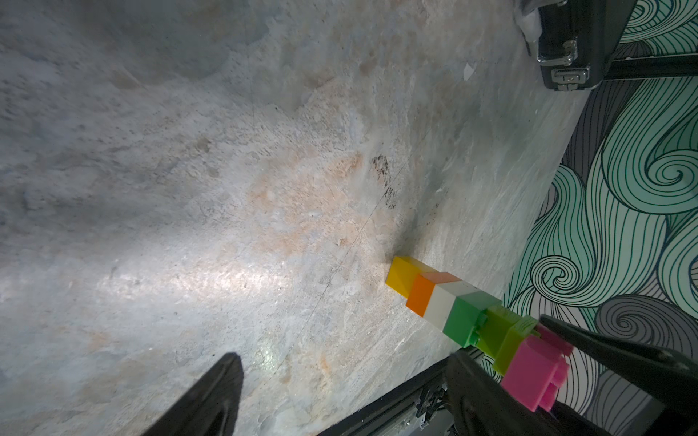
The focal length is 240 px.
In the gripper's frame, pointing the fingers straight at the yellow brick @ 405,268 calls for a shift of 64 mm to the right and 67 mm down.
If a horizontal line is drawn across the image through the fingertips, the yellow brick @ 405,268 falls above it.
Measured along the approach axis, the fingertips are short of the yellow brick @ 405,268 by 145 mm.
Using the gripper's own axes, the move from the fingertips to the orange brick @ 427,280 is 76 mm to the right, 58 mm down and 116 mm forward.
